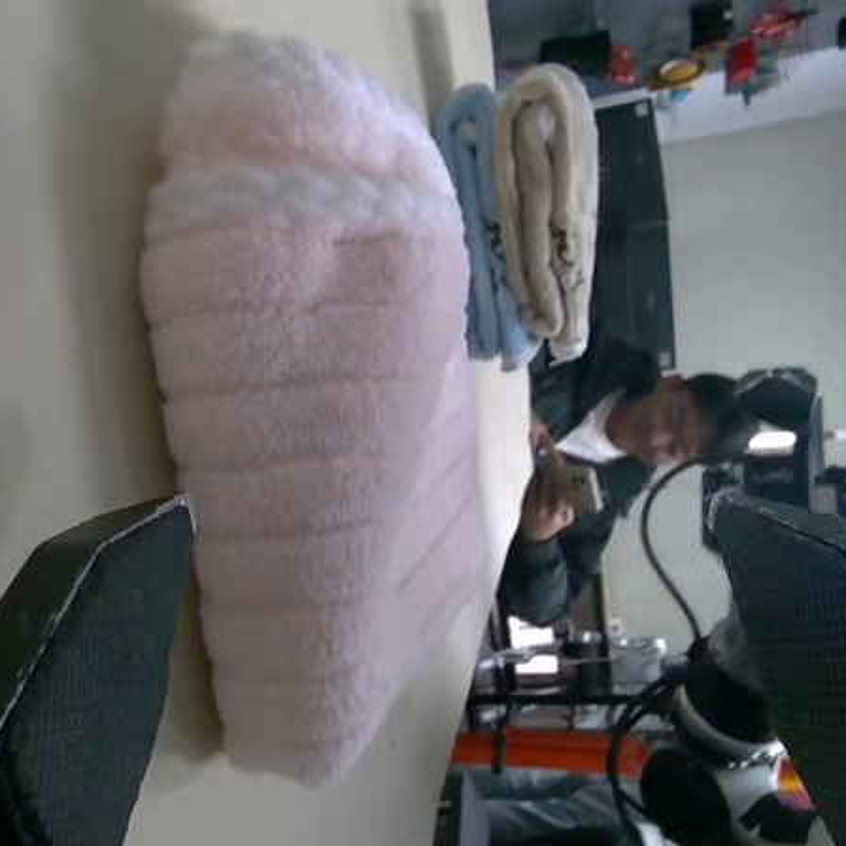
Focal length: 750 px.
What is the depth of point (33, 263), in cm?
10.2
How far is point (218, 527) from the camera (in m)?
0.126
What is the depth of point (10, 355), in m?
0.097
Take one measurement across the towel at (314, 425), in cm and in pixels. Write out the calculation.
Actual size: about 13.2 cm
Opposite edges: (290, 41), (336, 777)
Size in the image = sqrt((336 - 290)^2 + (777 - 41)^2) = 737 px
